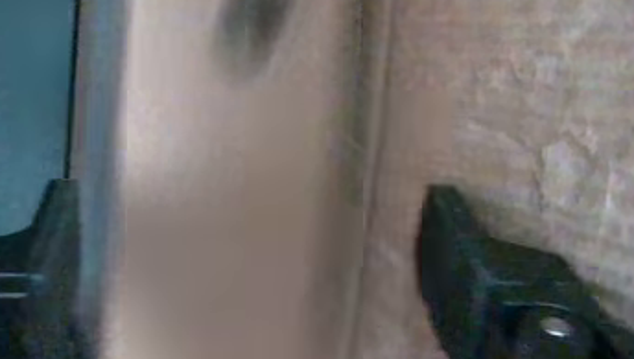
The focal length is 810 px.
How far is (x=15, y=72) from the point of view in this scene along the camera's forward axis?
0.877ft

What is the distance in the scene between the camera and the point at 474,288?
0.420 ft

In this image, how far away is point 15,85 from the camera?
0.268 meters

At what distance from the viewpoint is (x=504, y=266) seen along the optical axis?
0.130 metres

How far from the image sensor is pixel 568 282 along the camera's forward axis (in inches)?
5.05

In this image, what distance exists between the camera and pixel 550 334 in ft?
0.372
